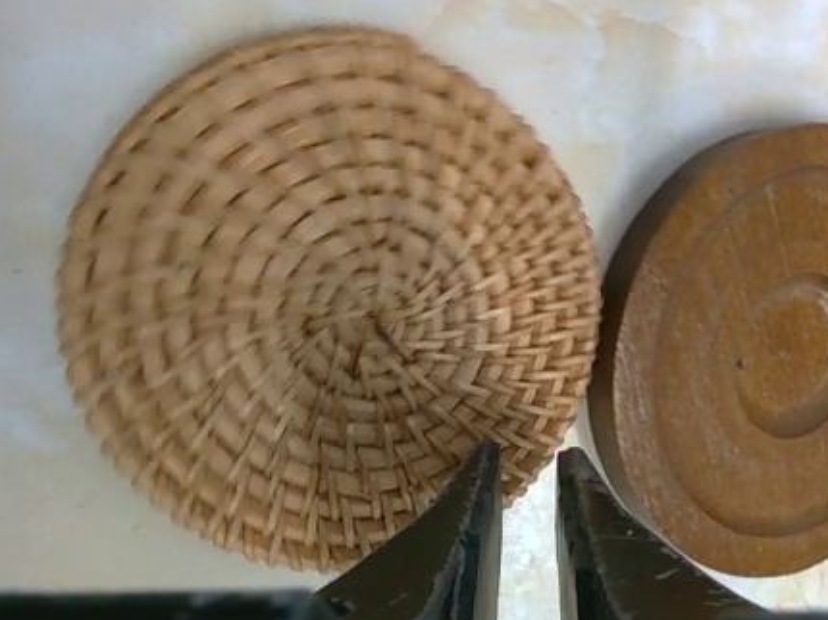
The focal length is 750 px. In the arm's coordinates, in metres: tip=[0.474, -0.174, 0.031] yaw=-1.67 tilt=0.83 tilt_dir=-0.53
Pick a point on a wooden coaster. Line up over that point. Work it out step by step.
Wooden coaster: at (782, 312)
Spot straight below the gripper: (522, 462)
Offset right in the picture ≈ 0.068 m
Offset up in the picture ≈ 0.028 m
Picture right, in the arm's axes = (cos(yaw), sin(yaw)) = (cos(-1.67), sin(-1.67)) = (-0.099, -0.995)
Picture up, in the arm's axes = (-sin(yaw), cos(yaw)) = (0.995, -0.099)
Move = offset right × picture right + offset up × picture up = 0.068 × (-0.099, -0.995) + 0.028 × (0.995, -0.099) = (0.021, -0.070) m
Target = tip + move = (0.474, -0.174) + (0.021, -0.070) = (0.495, -0.244) m
Length of the move = √(0.021² + (-0.070)²) = 0.073 m
Lined up already (within 0.02 m)? 0.073 ≥ 0.02, so no
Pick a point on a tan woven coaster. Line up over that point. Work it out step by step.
Tan woven coaster: at (330, 278)
Spot straight below the gripper: (522, 462)
Offset right in the picture ≈ -0.037 m
Offset up in the picture ≈ 0.038 m
Picture right, in the arm's axes = (cos(yaw), sin(yaw)) = (cos(-1.67), sin(-1.67)) = (-0.099, -0.995)
Picture up, in the arm's axes = (-sin(yaw), cos(yaw)) = (0.995, -0.099)
Move = offset right × picture right + offset up × picture up = -0.037 × (-0.099, -0.995) + 0.038 × (0.995, -0.099) = (0.041, 0.033) m
Target = tip + move = (0.474, -0.174) + (0.041, 0.033) = (0.515, -0.141) m
Length of the move = √(0.041² + 0.033²) = 0.053 m
Lined up already (within 0.02 m)? 0.053 ≥ 0.02, so no
